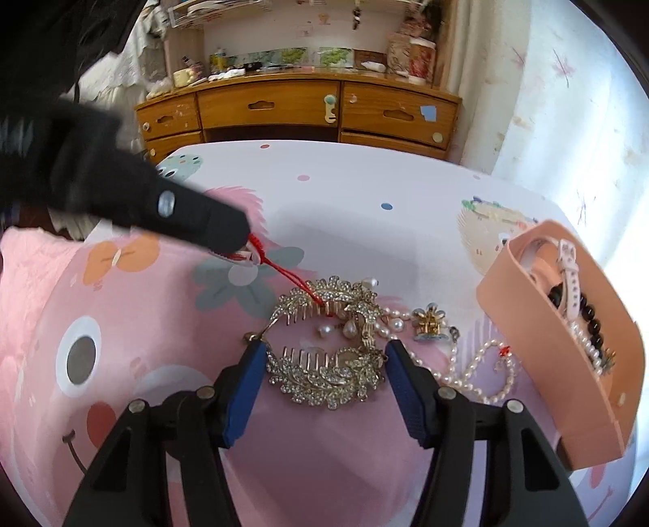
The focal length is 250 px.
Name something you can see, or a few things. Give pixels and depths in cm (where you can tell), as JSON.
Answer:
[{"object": "wooden dresser", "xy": [300, 110], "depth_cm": 61.5}, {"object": "peach box", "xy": [540, 365]}, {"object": "cartoon-print tablecloth", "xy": [345, 195], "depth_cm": 22.1}, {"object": "white curtain", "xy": [568, 101]}, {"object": "pearl necklace", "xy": [483, 365]}, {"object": "small flower clip", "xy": [430, 324], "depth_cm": 13.2}]

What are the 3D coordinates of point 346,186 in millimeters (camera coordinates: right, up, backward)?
(20, 91, -231)

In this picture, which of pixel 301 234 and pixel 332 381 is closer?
pixel 332 381

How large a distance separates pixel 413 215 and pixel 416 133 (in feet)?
1.90

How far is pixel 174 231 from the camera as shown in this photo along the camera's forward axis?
6.3cm

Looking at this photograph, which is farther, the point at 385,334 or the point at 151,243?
the point at 151,243

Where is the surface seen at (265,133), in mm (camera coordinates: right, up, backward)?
(-200, 479, -698)

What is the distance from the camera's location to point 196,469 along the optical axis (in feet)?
0.14

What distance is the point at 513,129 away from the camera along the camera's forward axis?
281 millimetres

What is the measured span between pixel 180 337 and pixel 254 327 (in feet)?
0.16

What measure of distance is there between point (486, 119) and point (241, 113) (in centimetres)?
70.6

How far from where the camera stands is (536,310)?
0.339 feet

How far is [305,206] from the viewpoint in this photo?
20.8 cm

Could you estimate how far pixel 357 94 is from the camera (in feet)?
1.80

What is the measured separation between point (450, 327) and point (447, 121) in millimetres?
693

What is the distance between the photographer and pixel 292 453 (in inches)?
3.77

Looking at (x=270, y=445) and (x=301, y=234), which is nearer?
(x=270, y=445)

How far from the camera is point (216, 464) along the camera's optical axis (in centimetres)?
4.6
